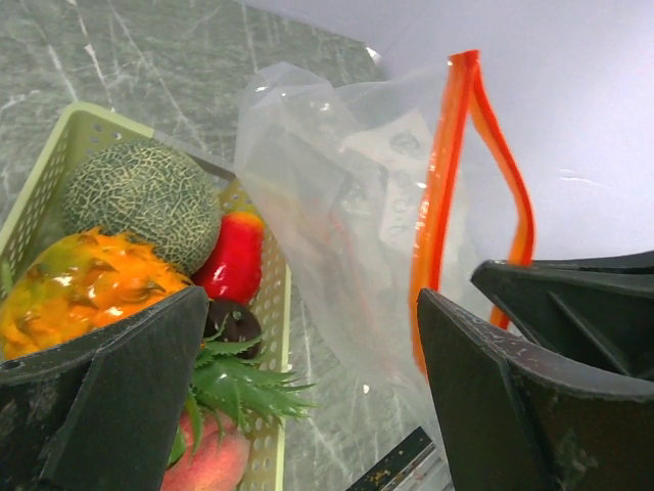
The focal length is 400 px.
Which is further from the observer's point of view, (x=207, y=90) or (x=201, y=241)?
(x=207, y=90)

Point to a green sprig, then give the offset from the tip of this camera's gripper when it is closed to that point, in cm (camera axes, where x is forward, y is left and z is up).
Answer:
(240,378), offset (10.2, 5.5, -6.4)

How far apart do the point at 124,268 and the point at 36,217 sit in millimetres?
145

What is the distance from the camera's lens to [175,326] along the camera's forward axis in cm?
10.6

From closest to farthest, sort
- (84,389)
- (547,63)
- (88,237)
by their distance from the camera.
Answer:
1. (84,389)
2. (88,237)
3. (547,63)

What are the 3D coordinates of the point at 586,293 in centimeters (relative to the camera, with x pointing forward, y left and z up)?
(18.6, -12.2, -2.1)

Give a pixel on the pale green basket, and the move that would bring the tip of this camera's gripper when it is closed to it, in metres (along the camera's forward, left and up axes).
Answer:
(36,205), offset (0.139, 0.212, 0.050)

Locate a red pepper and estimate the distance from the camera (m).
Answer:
[233,261], 0.364 m

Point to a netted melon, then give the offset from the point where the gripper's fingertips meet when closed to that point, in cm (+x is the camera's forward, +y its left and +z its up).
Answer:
(143, 210), offset (12.6, 12.7, 4.5)

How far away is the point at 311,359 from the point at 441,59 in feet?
2.30

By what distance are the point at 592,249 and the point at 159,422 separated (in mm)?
791

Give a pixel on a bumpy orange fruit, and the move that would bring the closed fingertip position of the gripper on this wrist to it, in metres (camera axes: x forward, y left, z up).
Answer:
(82, 292), offset (0.051, 0.124, -0.003)

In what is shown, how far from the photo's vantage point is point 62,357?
3.01 inches

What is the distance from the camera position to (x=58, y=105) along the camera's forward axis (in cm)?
39.1

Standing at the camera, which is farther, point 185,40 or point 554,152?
point 554,152

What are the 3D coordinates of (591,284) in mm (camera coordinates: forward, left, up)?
(180, -120, -17)

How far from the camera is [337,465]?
1.327 feet

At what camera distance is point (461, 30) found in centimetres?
79.7

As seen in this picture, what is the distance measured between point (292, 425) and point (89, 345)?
1.132 ft

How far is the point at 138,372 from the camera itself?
3.02 inches

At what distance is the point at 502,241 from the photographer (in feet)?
2.63

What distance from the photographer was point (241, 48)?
2.013 ft
